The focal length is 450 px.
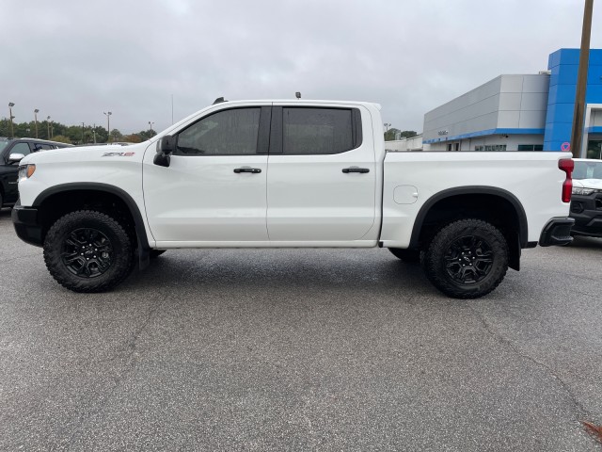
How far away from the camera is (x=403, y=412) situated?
8.78 ft

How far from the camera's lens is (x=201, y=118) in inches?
181

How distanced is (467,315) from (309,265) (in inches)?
96.2

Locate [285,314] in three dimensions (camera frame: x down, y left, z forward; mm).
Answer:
(851, 150, 4305)

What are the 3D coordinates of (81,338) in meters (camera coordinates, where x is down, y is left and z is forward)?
(0.93, 1.81, 3.68)

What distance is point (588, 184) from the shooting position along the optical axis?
24.7 ft

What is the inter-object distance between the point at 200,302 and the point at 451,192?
2800 mm

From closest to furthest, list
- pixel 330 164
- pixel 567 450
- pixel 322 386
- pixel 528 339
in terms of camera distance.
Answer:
1. pixel 567 450
2. pixel 322 386
3. pixel 528 339
4. pixel 330 164

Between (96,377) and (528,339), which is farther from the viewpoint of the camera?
(528,339)

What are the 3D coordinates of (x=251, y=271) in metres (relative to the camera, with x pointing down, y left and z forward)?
(0.60, 0.65, 5.82)

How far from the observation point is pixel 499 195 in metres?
4.51

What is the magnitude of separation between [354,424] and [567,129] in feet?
98.1

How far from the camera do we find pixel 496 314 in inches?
172

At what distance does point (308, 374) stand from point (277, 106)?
282cm

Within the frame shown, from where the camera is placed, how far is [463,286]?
473 centimetres

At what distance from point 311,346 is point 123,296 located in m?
2.31

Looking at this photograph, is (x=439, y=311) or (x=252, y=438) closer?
(x=252, y=438)

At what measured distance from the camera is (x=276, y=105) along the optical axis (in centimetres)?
473

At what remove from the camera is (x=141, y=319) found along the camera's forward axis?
4.11 m

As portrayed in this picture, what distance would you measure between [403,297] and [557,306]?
1577mm

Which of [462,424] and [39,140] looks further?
[39,140]

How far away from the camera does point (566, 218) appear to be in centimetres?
462

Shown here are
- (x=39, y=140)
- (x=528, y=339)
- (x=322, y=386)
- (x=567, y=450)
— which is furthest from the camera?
(x=39, y=140)
